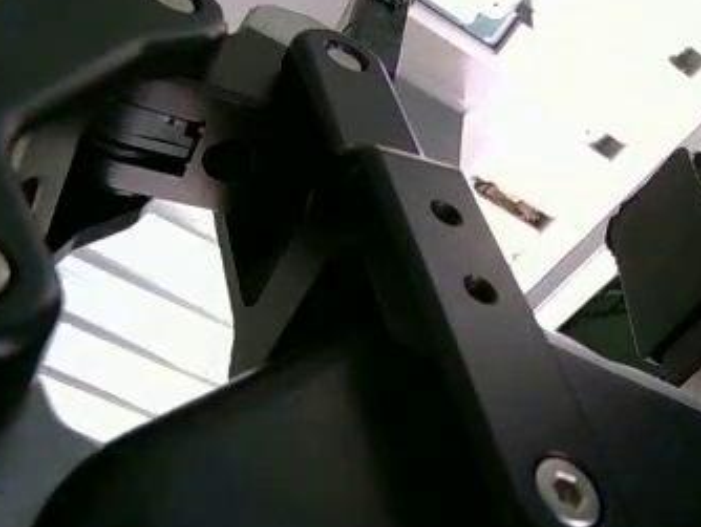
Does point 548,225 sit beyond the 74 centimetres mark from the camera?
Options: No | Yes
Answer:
No
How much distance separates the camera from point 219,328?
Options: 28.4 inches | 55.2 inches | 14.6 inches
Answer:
14.6 inches
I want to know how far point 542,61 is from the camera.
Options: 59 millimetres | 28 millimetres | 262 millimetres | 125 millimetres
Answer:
262 millimetres
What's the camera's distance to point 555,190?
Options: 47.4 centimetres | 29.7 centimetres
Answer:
29.7 centimetres
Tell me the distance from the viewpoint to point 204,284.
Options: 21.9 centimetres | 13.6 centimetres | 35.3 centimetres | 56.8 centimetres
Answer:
35.3 centimetres
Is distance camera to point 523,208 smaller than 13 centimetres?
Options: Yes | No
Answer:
No
